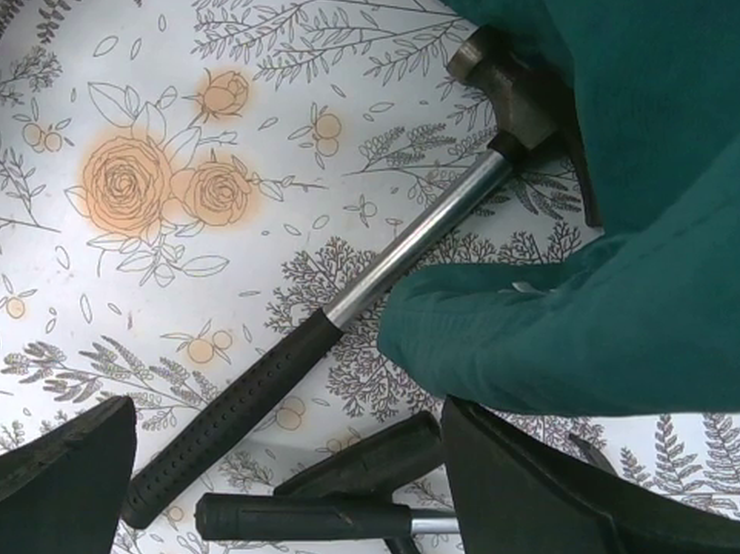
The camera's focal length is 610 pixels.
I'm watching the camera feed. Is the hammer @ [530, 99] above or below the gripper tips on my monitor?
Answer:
In the image, the hammer @ [530, 99] is above the gripper tips.
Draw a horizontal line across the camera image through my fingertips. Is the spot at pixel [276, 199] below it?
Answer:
No.
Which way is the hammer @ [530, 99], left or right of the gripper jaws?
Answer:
With the gripper as reference, the hammer @ [530, 99] sits to the right.
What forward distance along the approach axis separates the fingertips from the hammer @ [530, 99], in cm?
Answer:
In the gripper's forward direction, the gap from the tips to the hammer @ [530, 99] measures 11.7 cm.
